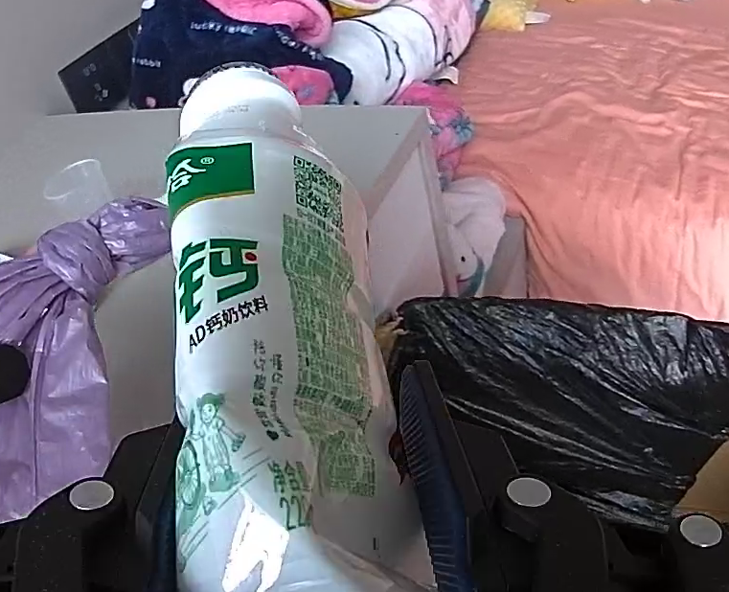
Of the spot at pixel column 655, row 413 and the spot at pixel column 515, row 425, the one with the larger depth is the spot at pixel column 515, row 425.
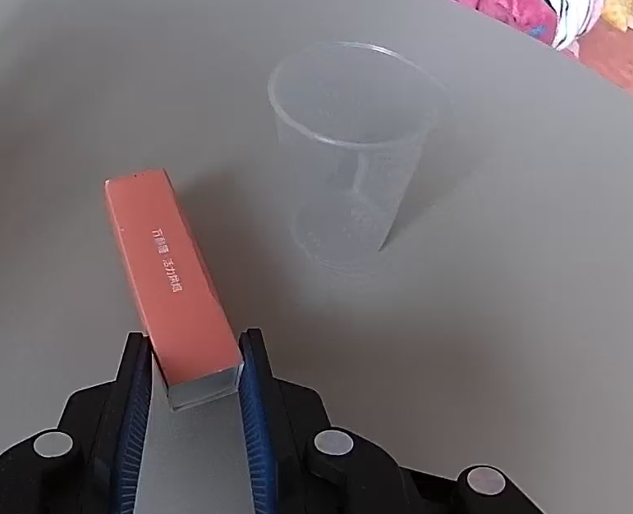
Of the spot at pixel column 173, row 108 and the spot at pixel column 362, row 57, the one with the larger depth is the spot at pixel column 173, row 108.
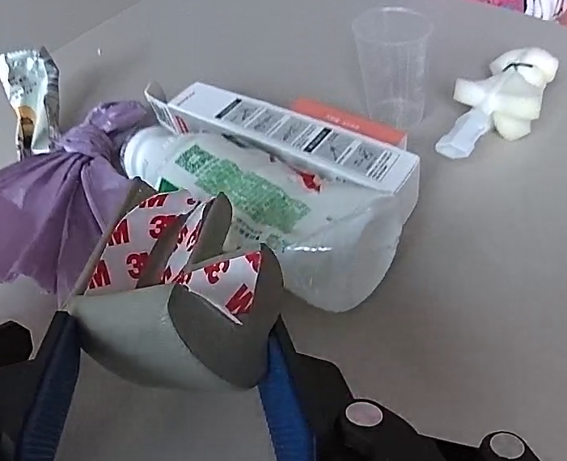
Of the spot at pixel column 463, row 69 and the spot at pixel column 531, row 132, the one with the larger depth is the spot at pixel column 463, row 69.
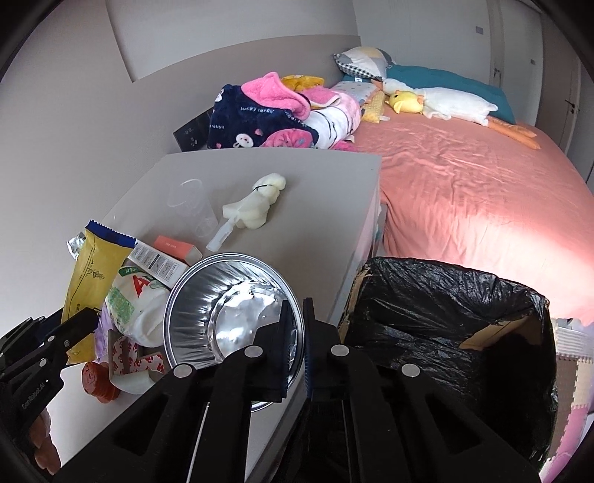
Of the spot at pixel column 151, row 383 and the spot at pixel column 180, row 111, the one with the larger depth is the spot at pixel column 180, row 111.
